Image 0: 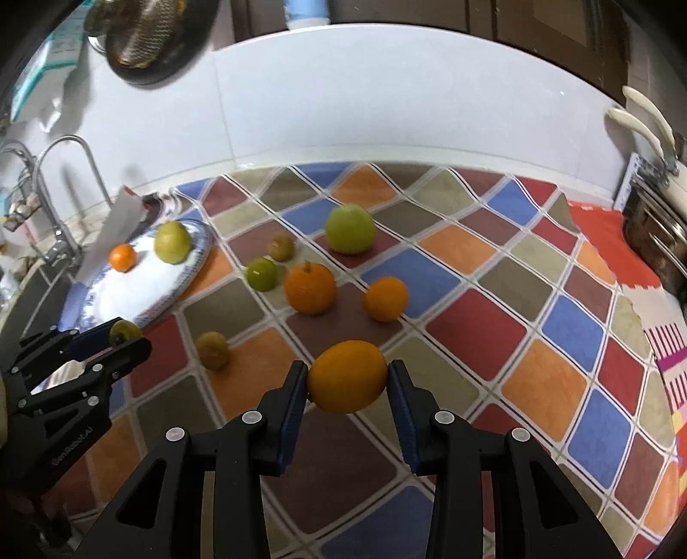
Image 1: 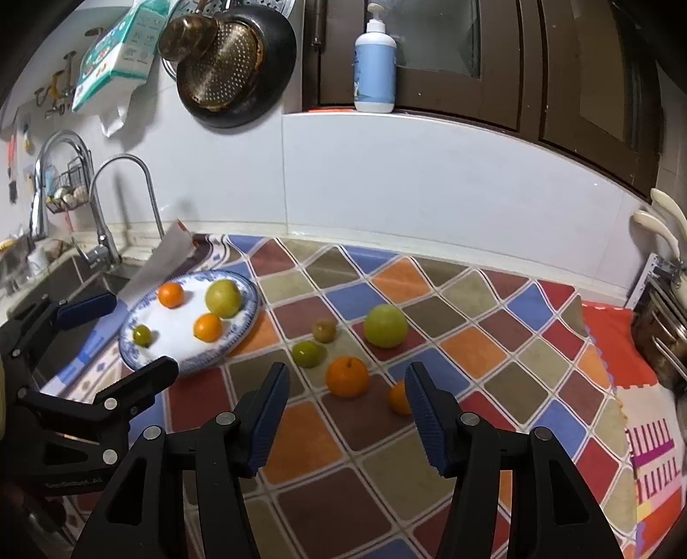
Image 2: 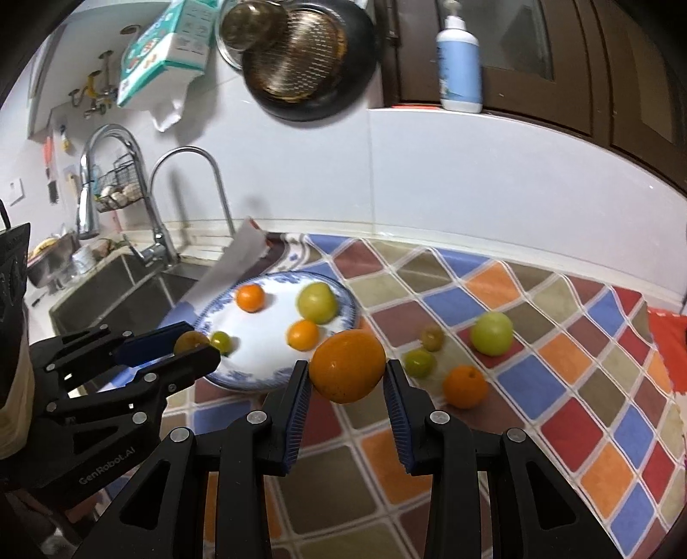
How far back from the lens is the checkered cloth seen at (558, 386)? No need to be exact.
The depth is 21 cm.
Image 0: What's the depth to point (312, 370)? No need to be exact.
Looks like 11 cm.
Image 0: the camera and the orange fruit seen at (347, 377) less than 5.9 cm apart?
nope
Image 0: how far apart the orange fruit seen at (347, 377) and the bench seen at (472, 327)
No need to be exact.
Looks like 14 cm.
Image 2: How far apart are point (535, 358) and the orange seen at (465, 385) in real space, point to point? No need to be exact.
Somewhere around 13 cm.
